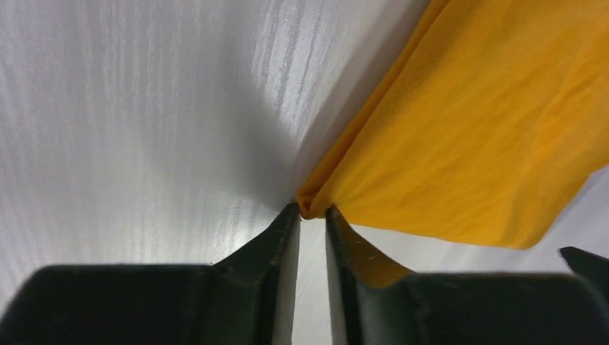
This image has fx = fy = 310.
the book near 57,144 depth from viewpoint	No book in view
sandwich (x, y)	Sandwich not visible
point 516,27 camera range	12.9 cm
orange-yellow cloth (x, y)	467,129
